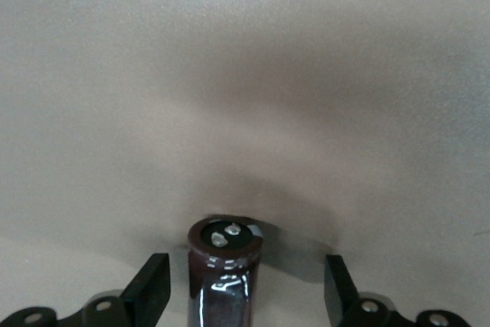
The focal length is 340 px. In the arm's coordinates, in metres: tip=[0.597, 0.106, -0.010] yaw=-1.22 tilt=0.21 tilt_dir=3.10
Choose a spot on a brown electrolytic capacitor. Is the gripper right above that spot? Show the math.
Brown electrolytic capacitor: pixel (224, 243)
Going straight down, the gripper lands at: (246, 279)
Offset right in the image ≈ -0.003 m
Offset up in the image ≈ 0.034 m
Image right, in the arm's axes = (cos(yaw), sin(yaw)) = (cos(-1.22), sin(-1.22)) = (0.344, -0.939)
Image up, in the arm's axes = (-sin(yaw), cos(yaw)) = (0.939, 0.344)
Move = offset right * image right + offset up * image up = -0.003 * (0.344, -0.939) + 0.034 * (0.939, 0.344) = (0.031, 0.015) m
Target = tip + move = (0.597, 0.106) + (0.031, 0.015) = (0.628, 0.121) m
Distance to move = sqrt(0.031^2 + 0.015^2) = 0.034 m
Lined up (within 0.02 m)? 0.034 >= 0.02, so no
